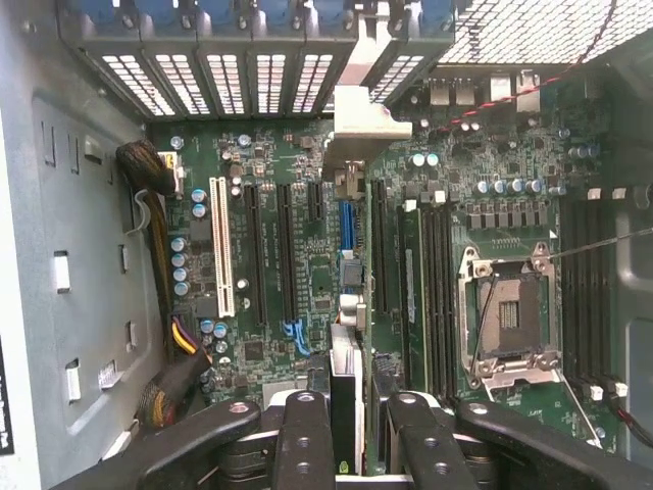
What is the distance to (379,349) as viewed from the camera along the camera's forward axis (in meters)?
0.28

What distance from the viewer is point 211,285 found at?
0.26 m

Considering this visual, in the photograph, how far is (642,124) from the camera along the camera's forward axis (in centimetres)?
27.1

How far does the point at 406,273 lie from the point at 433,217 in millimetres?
41

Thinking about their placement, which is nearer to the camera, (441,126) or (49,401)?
(49,401)

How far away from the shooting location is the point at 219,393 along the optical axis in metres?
0.26

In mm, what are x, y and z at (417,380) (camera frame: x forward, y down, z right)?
(271, 88, 63)

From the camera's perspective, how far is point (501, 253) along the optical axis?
287 millimetres

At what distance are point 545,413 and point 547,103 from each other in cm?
22.9

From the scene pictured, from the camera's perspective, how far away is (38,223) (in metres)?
0.12

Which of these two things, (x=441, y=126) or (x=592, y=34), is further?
(x=441, y=126)

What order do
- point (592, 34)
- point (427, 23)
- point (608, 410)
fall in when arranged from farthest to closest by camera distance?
1. point (608, 410)
2. point (592, 34)
3. point (427, 23)

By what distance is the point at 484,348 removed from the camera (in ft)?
0.94

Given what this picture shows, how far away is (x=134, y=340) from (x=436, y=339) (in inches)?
7.48

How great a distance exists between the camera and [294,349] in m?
0.27

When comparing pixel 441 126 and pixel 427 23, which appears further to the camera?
pixel 441 126

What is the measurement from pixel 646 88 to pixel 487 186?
0.10 m

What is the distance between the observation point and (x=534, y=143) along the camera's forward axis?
0.29 meters

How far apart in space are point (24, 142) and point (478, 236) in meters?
0.26

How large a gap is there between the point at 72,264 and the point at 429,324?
0.708ft

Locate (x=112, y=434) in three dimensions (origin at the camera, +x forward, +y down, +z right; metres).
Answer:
(0.166, 0.077, -0.089)

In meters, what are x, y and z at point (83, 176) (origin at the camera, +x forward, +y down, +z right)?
(0.157, -0.029, -0.096)

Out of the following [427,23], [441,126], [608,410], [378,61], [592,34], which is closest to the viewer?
[427,23]
